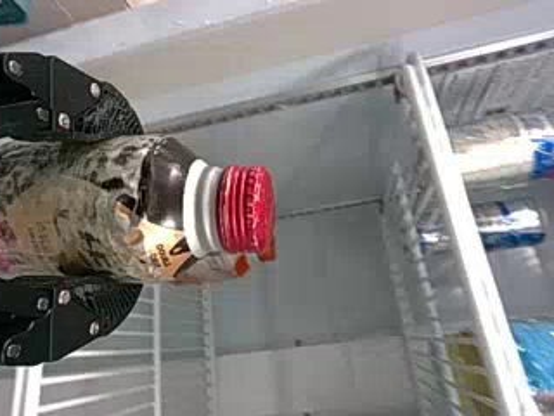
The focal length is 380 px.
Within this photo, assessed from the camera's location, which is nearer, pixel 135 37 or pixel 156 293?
pixel 135 37

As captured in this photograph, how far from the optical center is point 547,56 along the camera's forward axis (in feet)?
0.98

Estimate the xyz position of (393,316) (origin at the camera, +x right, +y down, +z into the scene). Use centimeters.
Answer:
(16.0, 14.9, 52.2)

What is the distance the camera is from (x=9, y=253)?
159 mm

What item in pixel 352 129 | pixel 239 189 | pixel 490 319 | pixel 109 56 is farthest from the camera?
pixel 352 129

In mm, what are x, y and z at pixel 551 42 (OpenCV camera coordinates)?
(204, -123, 284)

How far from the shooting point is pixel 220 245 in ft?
0.52

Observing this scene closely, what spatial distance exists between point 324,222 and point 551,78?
325mm

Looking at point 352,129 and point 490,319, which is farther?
point 352,129

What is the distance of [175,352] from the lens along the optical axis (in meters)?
0.52

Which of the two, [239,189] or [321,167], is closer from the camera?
[239,189]

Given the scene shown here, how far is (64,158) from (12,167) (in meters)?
0.03

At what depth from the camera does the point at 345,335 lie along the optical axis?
528 mm

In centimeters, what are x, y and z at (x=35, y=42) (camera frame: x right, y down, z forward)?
(-18.5, -12.7, 27.9)

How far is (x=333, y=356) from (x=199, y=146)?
340mm

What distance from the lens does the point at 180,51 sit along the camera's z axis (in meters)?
0.26

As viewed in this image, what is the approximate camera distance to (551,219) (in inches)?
20.64

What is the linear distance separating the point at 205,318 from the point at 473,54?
0.47 metres

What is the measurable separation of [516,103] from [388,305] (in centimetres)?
29.7

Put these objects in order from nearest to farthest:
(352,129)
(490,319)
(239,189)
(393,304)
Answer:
(239,189) → (490,319) → (352,129) → (393,304)

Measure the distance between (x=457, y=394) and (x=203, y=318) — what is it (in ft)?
1.17

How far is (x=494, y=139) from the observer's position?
260mm

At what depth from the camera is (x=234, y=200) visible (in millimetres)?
152
